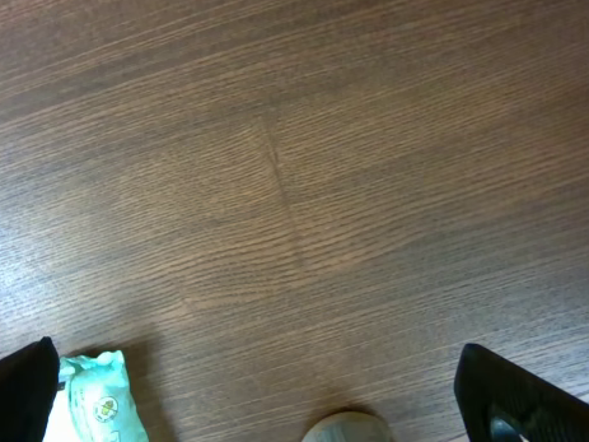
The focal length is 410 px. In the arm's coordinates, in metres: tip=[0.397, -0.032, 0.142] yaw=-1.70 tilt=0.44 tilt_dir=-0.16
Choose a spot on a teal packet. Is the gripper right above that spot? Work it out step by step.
Teal packet: at (106, 422)
Going straight down, the gripper lands at: (254, 274)
Error right in the image ≈ -0.077 m
Error up in the image ≈ -0.075 m
Image right, in the arm's axes = (cos(yaw), sin(yaw)) = (cos(-1.70), sin(-1.70)) = (-0.129, -0.992)
Image up, in the arm's axes = (-sin(yaw), cos(yaw)) = (0.992, -0.129)
Move = error right · image right + error up · image up = -0.077 · (-0.129, -0.992) + (-0.075) · (0.992, -0.129) = (-0.064, 0.086) m
Goal = tip + move = (0.397, -0.032) + (-0.064, 0.086) = (0.333, 0.054) m
Length of the move = √((-0.064)² + 0.086²) = 0.107 m
Lined up (within 0.02 m)? 0.107 ≥ 0.02, so no
